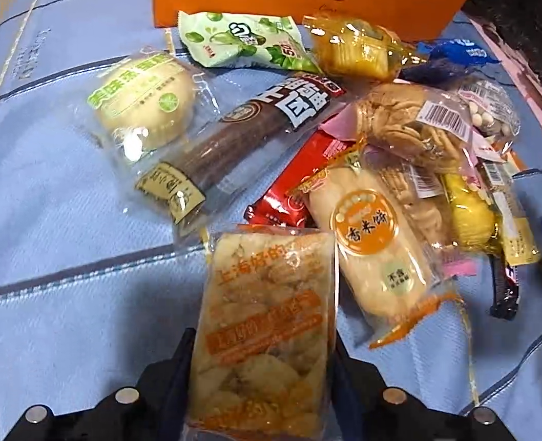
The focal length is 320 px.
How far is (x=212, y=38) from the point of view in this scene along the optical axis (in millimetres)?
222

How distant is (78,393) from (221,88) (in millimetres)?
210

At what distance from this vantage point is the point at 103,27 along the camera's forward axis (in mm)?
219

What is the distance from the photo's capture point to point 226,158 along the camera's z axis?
0.166 metres

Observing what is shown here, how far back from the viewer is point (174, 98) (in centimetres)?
15.2

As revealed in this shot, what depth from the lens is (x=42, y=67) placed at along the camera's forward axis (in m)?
0.189

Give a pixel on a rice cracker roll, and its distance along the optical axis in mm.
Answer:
[375, 243], 140 mm

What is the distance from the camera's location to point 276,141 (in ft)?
0.585

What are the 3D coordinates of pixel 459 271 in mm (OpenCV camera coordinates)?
(116, 28, 167)

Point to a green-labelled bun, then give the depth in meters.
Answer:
(142,100), 0.144 meters

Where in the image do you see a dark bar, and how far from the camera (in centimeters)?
[242,140], 17.1 centimeters

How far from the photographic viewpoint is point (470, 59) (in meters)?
0.203

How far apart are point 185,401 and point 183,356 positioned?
0.051 feet

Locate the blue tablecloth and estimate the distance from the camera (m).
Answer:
(48,248), 0.142 m

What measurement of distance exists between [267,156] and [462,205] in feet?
0.435

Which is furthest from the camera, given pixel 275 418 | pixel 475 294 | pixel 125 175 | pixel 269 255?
pixel 475 294

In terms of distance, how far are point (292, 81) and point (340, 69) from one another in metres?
0.033

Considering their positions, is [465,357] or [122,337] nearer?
[122,337]

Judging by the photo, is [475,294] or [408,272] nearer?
[408,272]

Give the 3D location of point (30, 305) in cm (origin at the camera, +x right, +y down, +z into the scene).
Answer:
(-12.8, 4.1, 12.8)

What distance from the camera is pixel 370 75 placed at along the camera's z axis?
0.184 metres
